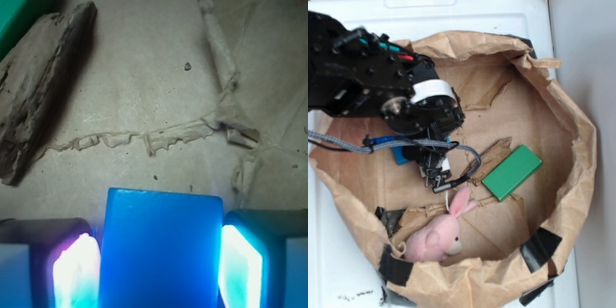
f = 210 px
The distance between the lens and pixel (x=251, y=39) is 0.066 metres.
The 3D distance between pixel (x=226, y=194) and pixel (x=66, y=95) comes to 0.062 metres.
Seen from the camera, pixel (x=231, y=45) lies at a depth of 0.064 metres.
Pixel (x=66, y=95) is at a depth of 0.072 metres.
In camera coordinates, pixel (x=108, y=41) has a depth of 0.074 metres.
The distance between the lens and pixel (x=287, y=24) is 0.067 metres.
